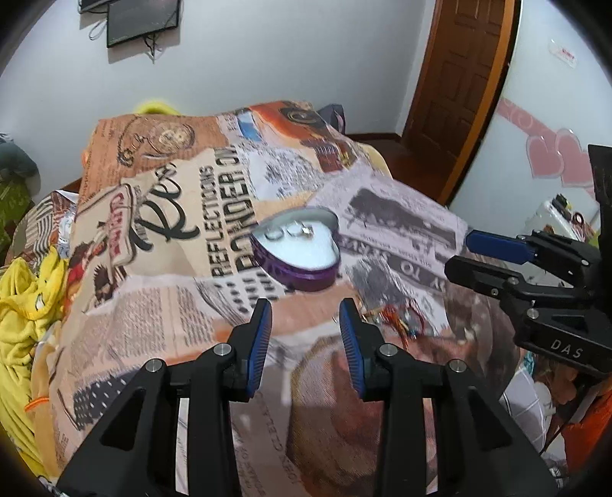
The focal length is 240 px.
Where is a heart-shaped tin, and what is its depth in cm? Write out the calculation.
Pixel: (296, 249)
Opposite edges: (253, 253), (339, 247)
Span in the image = √((339 - 253)² + (253 - 247)²) = 86 px
Real span ≈ 9.1 cm
Depth = focal length · real span / span in the image = 240 · 9.1 / 86 = 25.4 cm
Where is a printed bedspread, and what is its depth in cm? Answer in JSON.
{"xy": [183, 213], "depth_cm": 29.0}
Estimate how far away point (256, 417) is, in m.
0.130
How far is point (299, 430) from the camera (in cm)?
12.7
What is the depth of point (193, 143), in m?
0.497
